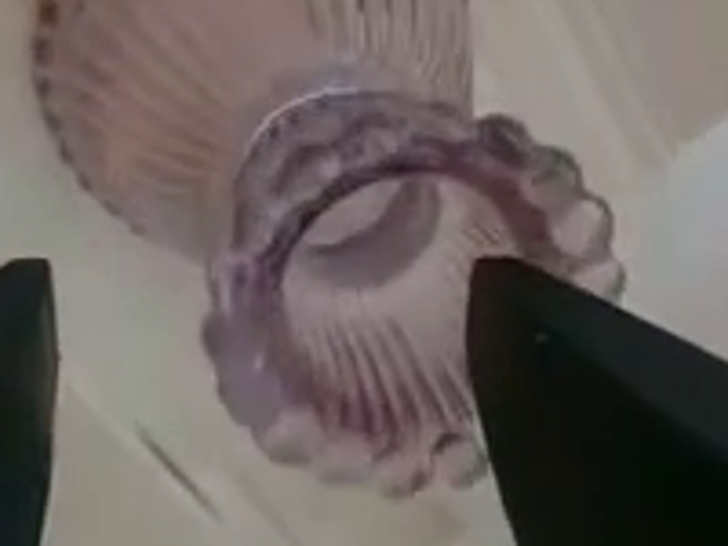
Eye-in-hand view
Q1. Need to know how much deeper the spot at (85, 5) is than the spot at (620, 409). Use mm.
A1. 84

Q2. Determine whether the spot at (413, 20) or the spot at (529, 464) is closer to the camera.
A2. spot at (529, 464)

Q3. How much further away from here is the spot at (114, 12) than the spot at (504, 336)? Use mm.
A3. 66

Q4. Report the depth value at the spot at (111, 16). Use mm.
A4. 168

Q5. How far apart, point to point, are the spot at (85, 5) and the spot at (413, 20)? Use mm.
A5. 49

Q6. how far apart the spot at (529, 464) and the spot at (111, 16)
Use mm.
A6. 100

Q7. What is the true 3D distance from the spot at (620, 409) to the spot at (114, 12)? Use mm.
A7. 110

